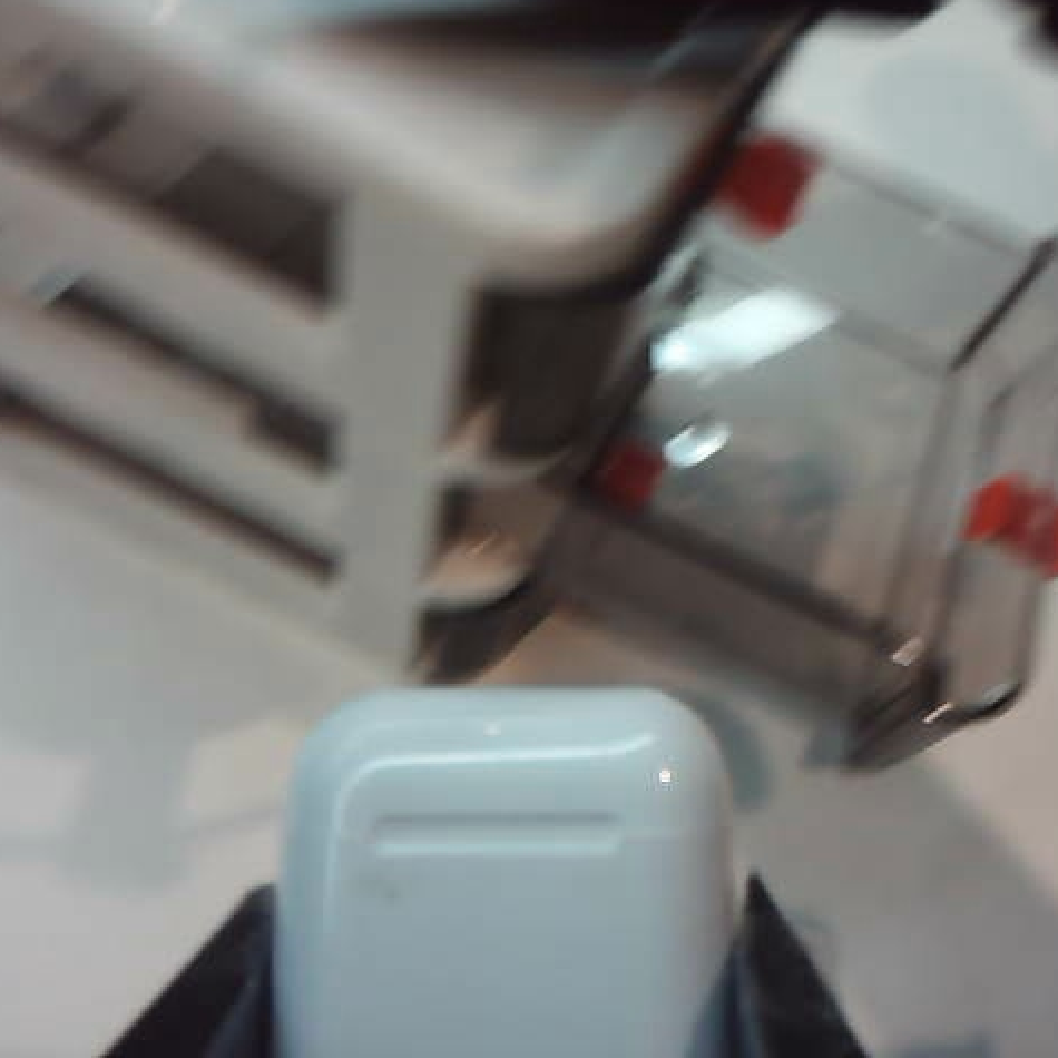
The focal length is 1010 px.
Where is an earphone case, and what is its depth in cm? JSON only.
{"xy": [508, 880], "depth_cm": 9.8}
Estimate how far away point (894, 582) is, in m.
0.299
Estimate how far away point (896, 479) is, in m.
0.318
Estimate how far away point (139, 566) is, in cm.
25.9
